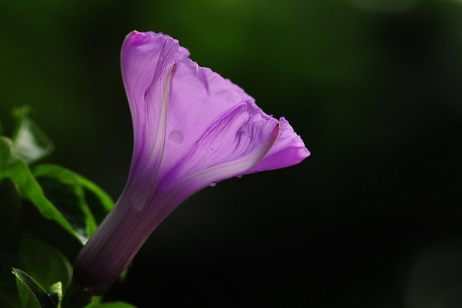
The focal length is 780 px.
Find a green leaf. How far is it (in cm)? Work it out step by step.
Position in the image: (67, 197)
Edges: (45, 165), (92, 233)
Apparent size = √((92 − 45)² + (233 − 165)²) = 83 px
Real size ≈ 2.1 cm
Depth = focal length × real size ÷ apparent size = 780 × 2.1 ÷ 83 = 19.7 cm
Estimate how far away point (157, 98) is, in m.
0.170
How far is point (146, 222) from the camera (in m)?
0.173
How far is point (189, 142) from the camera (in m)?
0.171
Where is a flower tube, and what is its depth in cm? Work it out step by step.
Position in the image: (178, 147)
Edges: (88, 290), (222, 78)
Apparent size = √((222 − 88)² + (290 − 78)²) = 251 px
Real size ≈ 5.5 cm
Depth = focal length × real size ÷ apparent size = 780 × 5.5 ÷ 251 = 17.1 cm
